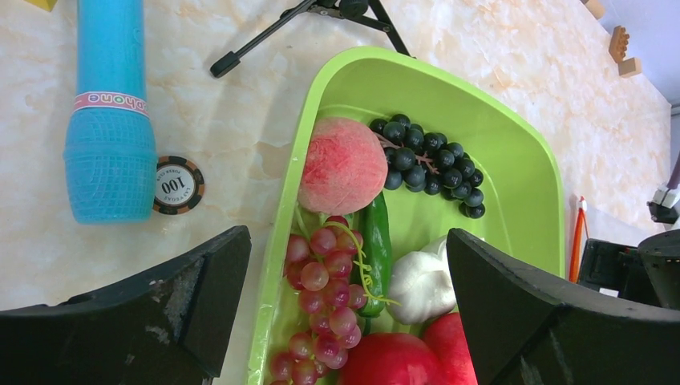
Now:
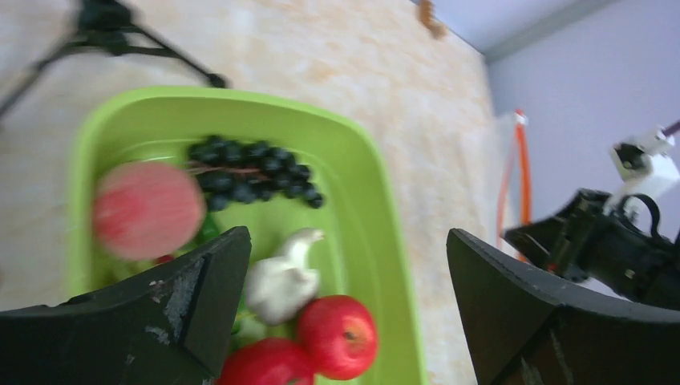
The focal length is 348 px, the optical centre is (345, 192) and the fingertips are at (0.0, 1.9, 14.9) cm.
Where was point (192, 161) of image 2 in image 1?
[377, 134]
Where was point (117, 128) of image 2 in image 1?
[335, 82]
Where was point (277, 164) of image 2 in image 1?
[452, 160]
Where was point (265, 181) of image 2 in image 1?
[436, 174]
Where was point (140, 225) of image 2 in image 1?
[339, 177]
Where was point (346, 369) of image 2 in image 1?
out of view
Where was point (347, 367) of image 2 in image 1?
out of view
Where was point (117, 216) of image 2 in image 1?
[322, 162]
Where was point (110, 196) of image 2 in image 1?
[322, 141]
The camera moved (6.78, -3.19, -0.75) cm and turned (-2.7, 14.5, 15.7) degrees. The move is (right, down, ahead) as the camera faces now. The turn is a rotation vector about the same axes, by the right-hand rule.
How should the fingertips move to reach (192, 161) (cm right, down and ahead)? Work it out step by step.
Same point in image 1: (377, 134)
Lens distortion: small
Corrected for the turn = (377, 134) rotated by (2.7, -14.5, -15.7) degrees = (270, 122)
Disparity in x = 270 − 192 = 78 px
Pixels from centre = 270 − 345 = -75 px
Depth = (focal length × move right − pixels from centre × move ahead) ÷ disparity = (348 × 6.78 − (-75) × (-0.75)) ÷ 78 = (2359.44 − 56.25) ÷ 78 = 2303.19 ÷ 78 = 29.5 cm
Right of the camera = (x − centre x) × depth ÷ focal length = (192 − 345) × 29.5 ÷ 348 = -13.0 cm
Down from the camera = (y − centre y) × depth ÷ focal length = (161 − 192) × 29.5 ÷ 348 = -2.6 cm
From the fingertips = (right, down, depth) − fingertips = (-13.0, -2.6, 29.5) − (0.0, 1.9, 14.9) = (-13.0, -4.5, 14.6) cm
Between the fingers? no
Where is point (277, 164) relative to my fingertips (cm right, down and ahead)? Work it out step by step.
Same point in image 1: (452, 160)
Lens distortion: small
Corrected for the turn = (452, 160) rotated by (2.7, -14.5, -15.7) degrees = (348, 130)
Disparity in x = 348 − 277 = 71 px
Pixels from centre = 348 − 345 = 3 px
Depth = (focal length × move right − pixels from centre × move ahead) ÷ disparity = (348 × 6.78 − 3 × (-0.75)) ÷ 71 = (2359.44 − (-2.25)) ÷ 71 = 2361.69 ÷ 71 = 33.3 cm
Right of the camera = (x − centre x) × depth ÷ focal length = (277 − 345) × 33.3 ÷ 348 = -6.5 cm
Down from the camera = (y − centre y) × depth ÷ focal length = (164 − 192) × 33.3 ÷ 348 = -2.7 cm
From the fingertips = (right, down, depth) − fingertips = (-6.5, -2.7, 33.3) − (0.0, 1.9, 14.9) = (-6.5, -4.6, 18.4) cm
Between the fingers? no
